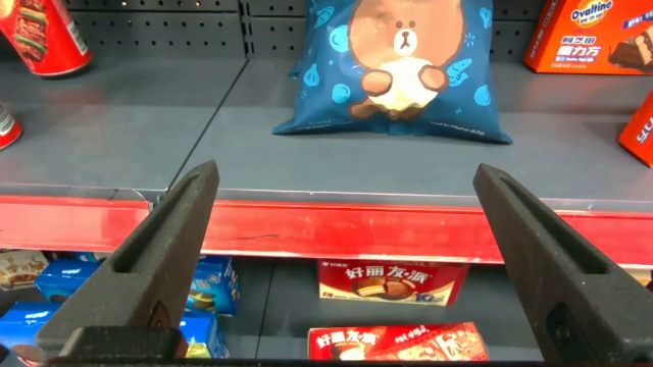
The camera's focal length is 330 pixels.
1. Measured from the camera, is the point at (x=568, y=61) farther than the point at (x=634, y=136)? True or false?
true
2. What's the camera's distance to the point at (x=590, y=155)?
11.4 inches
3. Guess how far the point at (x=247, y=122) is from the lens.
12.9 inches
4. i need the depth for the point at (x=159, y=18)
17.7 inches
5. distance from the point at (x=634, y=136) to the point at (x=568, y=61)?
7.7 inches
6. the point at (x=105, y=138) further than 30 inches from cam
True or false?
false
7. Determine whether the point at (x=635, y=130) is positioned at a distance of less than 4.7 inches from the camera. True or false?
false
